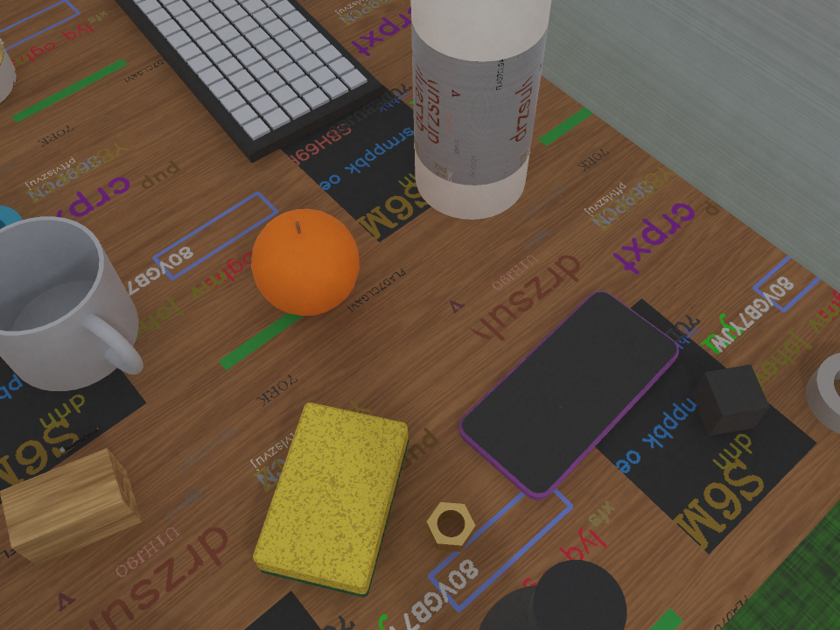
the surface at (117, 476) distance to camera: 50.4 cm
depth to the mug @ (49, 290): 61.1 cm
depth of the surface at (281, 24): 74.2 cm
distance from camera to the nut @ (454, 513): 51.4 cm
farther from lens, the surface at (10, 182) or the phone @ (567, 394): the surface at (10, 182)
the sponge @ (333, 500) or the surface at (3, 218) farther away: the surface at (3, 218)
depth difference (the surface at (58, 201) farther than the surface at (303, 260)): 11.2 cm
